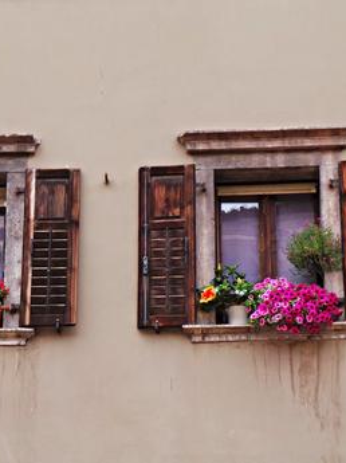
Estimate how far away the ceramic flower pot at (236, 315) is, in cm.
1138.3
